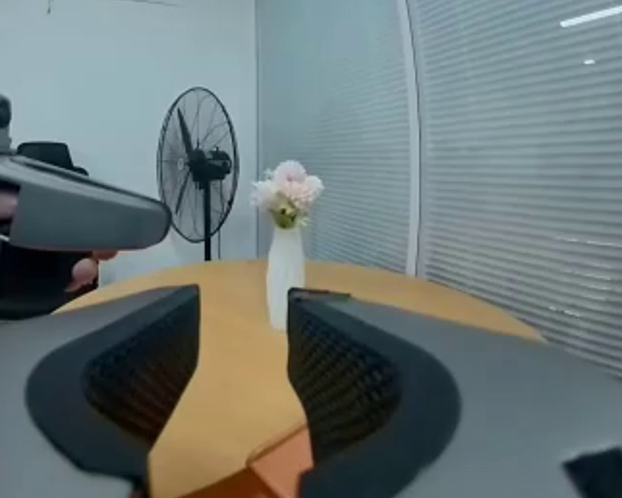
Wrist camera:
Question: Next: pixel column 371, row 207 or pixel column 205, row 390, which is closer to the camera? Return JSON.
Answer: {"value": "pixel column 205, row 390"}

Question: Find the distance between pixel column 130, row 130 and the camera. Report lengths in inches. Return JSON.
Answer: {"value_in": 57}

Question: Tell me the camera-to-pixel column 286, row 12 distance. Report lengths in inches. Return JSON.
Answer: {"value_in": 47}

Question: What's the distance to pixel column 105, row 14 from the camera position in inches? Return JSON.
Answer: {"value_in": 44}

